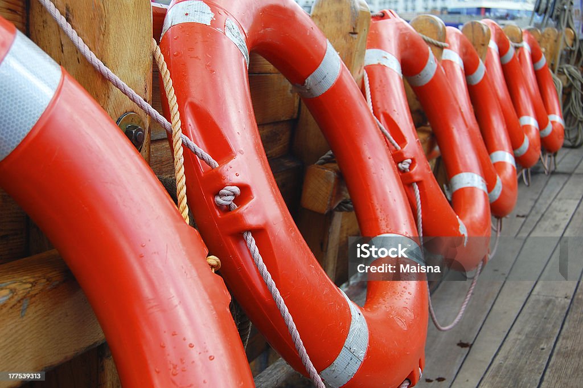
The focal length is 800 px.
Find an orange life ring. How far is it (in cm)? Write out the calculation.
Location: (446, 129)
Edges: (382, 11), (478, 264)
Apparent span = sqrt((478 - 382)^2 + (264 - 11)^2) = 271 px
True span: about 70.0 cm
Depth = focal length * true span / apparent span = 800 * 70.0 / 271 = 206.6 cm
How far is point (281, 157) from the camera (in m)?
1.964
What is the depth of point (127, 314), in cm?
122.0
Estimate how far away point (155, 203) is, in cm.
125.4
